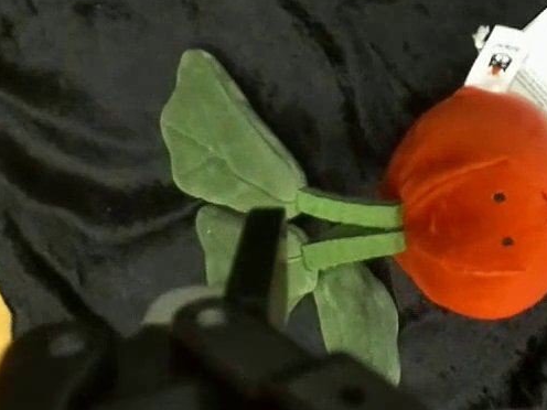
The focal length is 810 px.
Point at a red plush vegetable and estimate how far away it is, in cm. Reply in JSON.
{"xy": [489, 213], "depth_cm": 27.2}
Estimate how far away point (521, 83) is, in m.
0.318
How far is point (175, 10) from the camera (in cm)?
32.4
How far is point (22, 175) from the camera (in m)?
0.364
